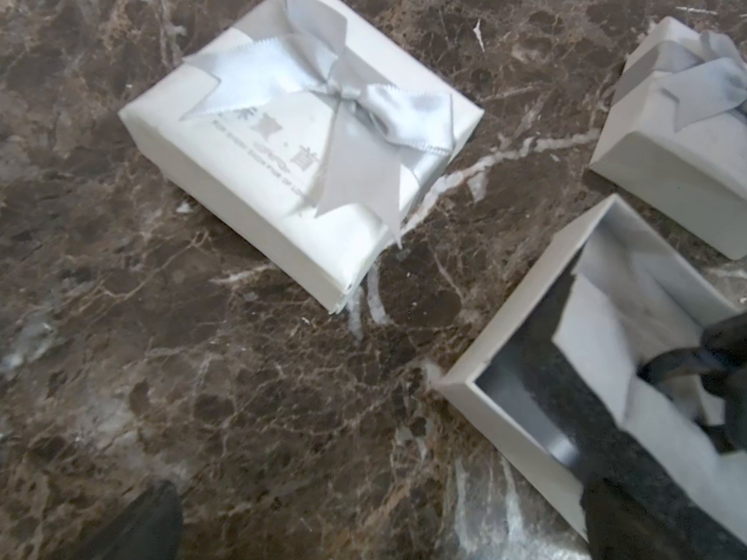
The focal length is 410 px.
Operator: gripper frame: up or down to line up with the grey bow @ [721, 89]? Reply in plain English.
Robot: To aim directly at the grey bow @ [721, 89], the end effector must shift, in its own frame, up.
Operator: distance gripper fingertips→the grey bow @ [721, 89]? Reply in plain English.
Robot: Right now, the grey bow @ [721, 89] is 19.9 cm from the gripper tips.
